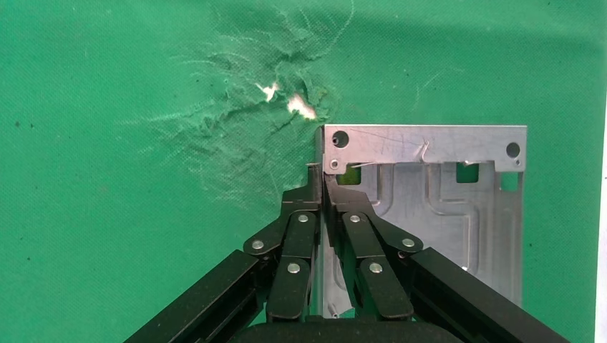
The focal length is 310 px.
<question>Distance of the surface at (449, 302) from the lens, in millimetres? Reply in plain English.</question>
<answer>The z-distance from the camera to the surface at (449, 302) is 82mm.</answer>
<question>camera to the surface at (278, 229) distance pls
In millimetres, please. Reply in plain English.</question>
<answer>The depth of the surface at (278, 229) is 112mm.</answer>
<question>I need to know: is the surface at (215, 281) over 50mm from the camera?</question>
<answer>yes</answer>
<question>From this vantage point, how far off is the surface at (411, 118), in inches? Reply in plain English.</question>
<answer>In this image, the depth of the surface at (411, 118) is roughly 7.1in.</answer>
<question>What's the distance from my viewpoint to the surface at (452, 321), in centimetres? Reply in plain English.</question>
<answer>Measured from the camera, the surface at (452, 321) is 8.2cm away.</answer>
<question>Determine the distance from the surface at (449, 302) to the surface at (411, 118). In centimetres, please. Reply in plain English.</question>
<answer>As the crow flies, the surface at (449, 302) to the surface at (411, 118) is 12.0cm.</answer>
